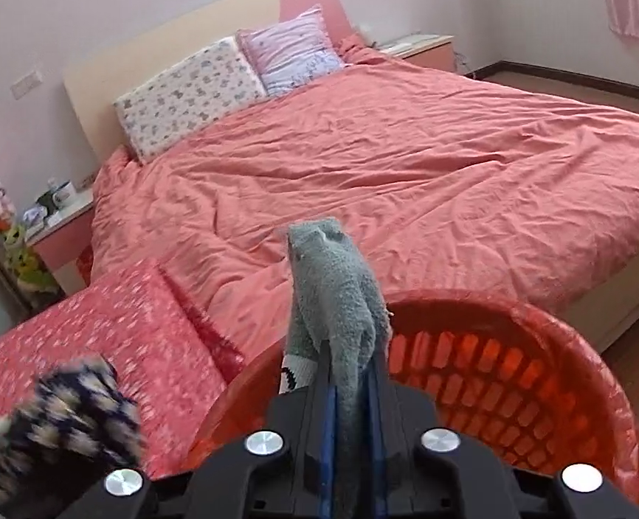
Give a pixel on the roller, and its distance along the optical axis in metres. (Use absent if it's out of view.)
absent
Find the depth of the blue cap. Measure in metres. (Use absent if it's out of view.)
absent
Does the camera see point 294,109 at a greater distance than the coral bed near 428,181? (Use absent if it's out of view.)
yes
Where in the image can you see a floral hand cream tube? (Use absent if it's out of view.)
absent
